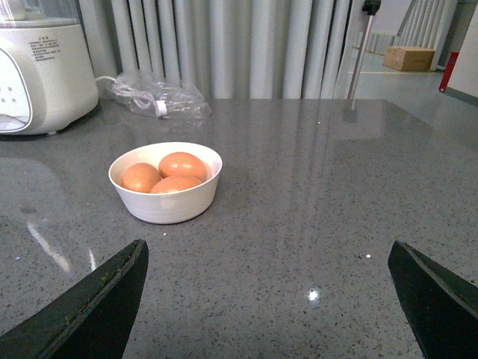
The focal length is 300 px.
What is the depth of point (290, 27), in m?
0.680
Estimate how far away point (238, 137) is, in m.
0.523
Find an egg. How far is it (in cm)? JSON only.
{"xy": [176, 164], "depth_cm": 34.3}
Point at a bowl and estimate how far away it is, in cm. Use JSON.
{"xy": [161, 209], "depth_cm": 28.8}
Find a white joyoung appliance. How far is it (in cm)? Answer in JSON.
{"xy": [48, 90], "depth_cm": 47.1}
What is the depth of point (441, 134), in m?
0.541
